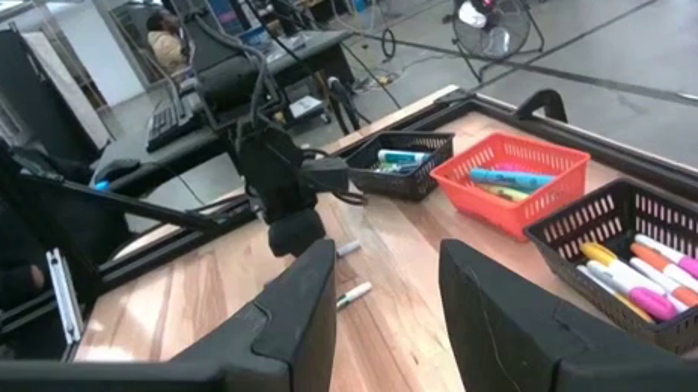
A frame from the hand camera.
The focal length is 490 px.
Turning the picture 90 degrees anticlockwise into portrait, which half would hold the black basket at pixel column 621, row 211, the top or bottom?

top

If the camera were level and pointing due north, would the black basket at pixel column 621, row 211 be toward the west or east?

east

